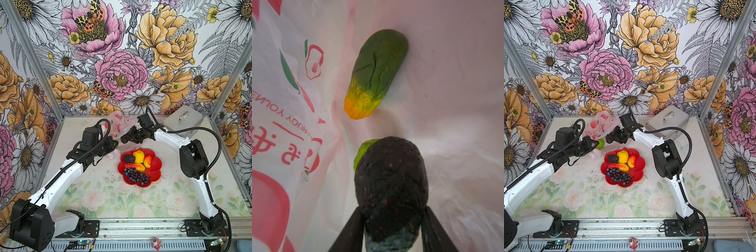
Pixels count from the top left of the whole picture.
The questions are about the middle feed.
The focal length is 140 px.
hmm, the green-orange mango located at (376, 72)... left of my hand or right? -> Looks like left.
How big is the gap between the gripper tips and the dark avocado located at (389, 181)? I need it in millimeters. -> About 31 millimeters straight-line.
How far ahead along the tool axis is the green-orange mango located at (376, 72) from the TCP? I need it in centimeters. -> About 10.5 centimeters.
